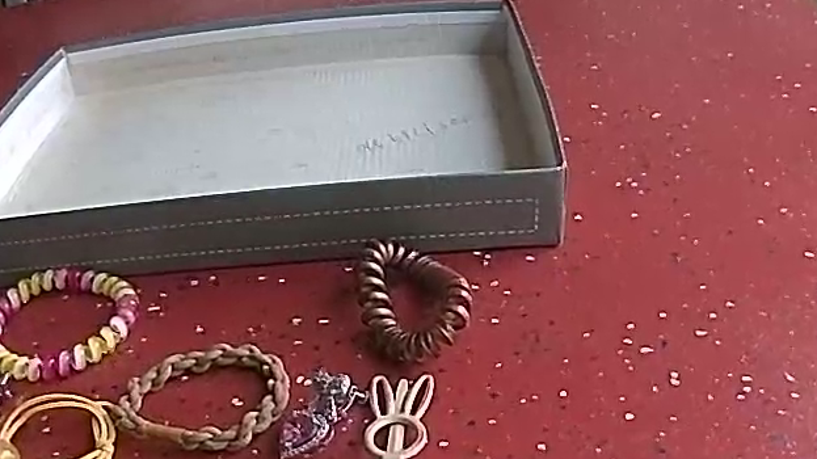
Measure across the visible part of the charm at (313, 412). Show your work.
True size ~ 3.2 cm
Edge pixels: (278, 449), (348, 377)
Apparent size = sqrt((348 - 278)**2 + (449 - 377)**2) = 100 px
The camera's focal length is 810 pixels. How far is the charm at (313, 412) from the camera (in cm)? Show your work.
Distance = focal length * true size / apparent size = 810 * 3.2 / 100 = 25.9 cm
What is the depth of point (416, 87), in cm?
44.1
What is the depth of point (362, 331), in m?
0.29
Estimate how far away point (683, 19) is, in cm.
53.4
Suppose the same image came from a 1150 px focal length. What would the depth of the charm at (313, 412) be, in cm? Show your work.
Distance = focal length * true size / apparent size = 1150 * 3.2 / 100 = 36.8 cm
